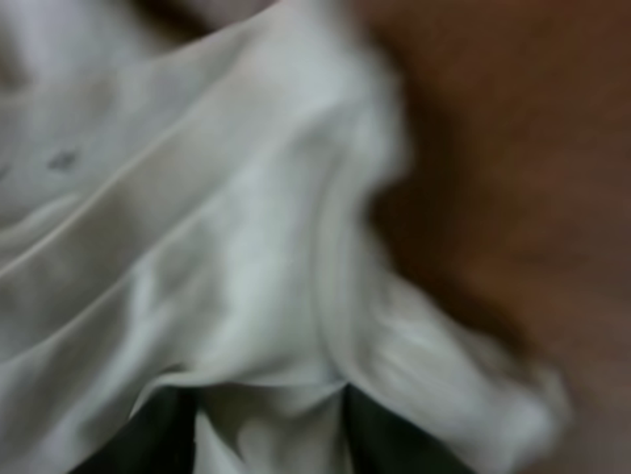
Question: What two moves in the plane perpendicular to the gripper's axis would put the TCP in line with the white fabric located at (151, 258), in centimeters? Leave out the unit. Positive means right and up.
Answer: [-3.1, 2.3]

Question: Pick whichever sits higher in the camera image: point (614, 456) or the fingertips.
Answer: the fingertips

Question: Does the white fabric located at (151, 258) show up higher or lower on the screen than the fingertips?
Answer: higher

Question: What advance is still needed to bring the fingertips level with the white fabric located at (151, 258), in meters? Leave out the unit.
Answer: 0.020

